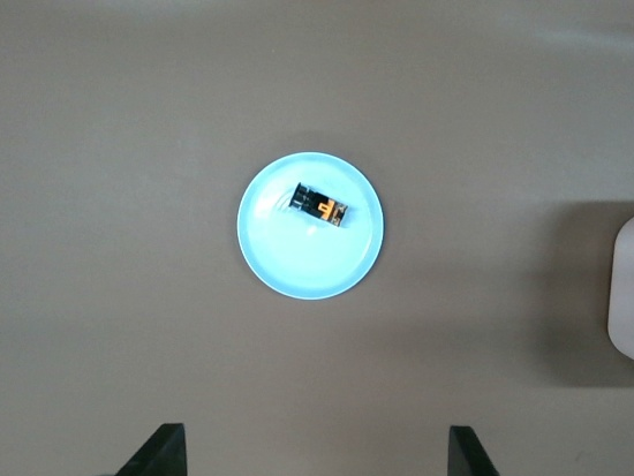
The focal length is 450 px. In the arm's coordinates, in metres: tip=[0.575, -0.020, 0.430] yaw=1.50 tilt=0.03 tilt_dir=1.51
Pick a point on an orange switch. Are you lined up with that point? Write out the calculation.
Orange switch: at (319, 206)
Going straight down, the gripper lands at: (327, 300)
Offset right in the picture ≈ -0.005 m
Offset up in the picture ≈ 0.120 m
Picture right, in the arm's axes = (cos(yaw), sin(yaw)) = (cos(1.50), sin(1.50)) = (0.071, 0.997)
Picture up, in the arm's axes = (-sin(yaw), cos(yaw)) = (-0.997, 0.071)
Move = offset right * picture right + offset up * picture up = -0.005 * (0.071, 0.997) + 0.120 * (-0.997, 0.071) = (-0.120, 0.004) m
New position = tip + move = (0.575, -0.020) + (-0.120, 0.004) = (0.455, -0.016) m
Distance to move = sqrt((-0.120)^2 + 0.004^2) = 0.120 m
Lined up (within 0.02 m)? 0.120 >= 0.02, so no
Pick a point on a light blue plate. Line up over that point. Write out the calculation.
Light blue plate: at (307, 259)
Going straight down, the gripper lands at: (327, 300)
Offset right in the picture ≈ -0.025 m
Offset up in the picture ≈ 0.054 m
Picture right, in the arm's axes = (cos(yaw), sin(yaw)) = (cos(1.50), sin(1.50)) = (0.071, 0.997)
Picture up, in the arm's axes = (-sin(yaw), cos(yaw)) = (-0.997, 0.071)
Move = offset right * picture right + offset up * picture up = -0.025 * (0.071, 0.997) + 0.054 * (-0.997, 0.071) = (-0.056, -0.021) m
New position = tip + move = (0.575, -0.020) + (-0.056, -0.021) = (0.519, -0.041) m
Distance to move = sqrt((-0.056)^2 + (-0.021)^2) = 0.060 m
Lined up already (within 0.02 m)? 0.060 >= 0.02, so no
